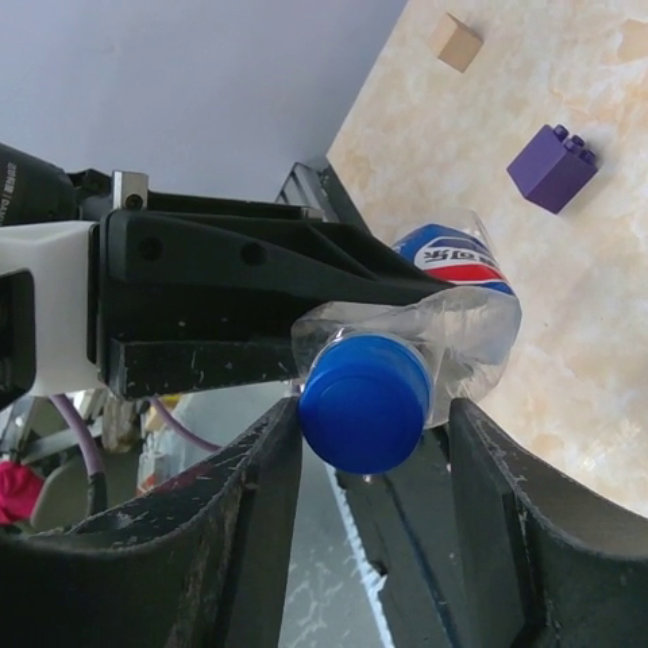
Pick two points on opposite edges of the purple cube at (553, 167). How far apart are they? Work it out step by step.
True size: about 4.2 cm
Edge pixels: (528, 144), (577, 190)
Apparent size = sqrt((577 - 528)^2 + (190 - 144)^2) = 67 px
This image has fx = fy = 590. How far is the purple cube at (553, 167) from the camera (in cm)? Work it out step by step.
Distance from the camera = focal length * true size / apparent size = 590 * 4.2 / 67 = 37.0 cm
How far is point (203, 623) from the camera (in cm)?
6.6
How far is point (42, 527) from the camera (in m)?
1.874
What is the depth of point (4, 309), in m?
0.169
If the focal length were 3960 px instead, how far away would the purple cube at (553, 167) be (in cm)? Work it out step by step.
Distance from the camera = focal length * true size / apparent size = 3960 * 4.2 / 67 = 248.2 cm
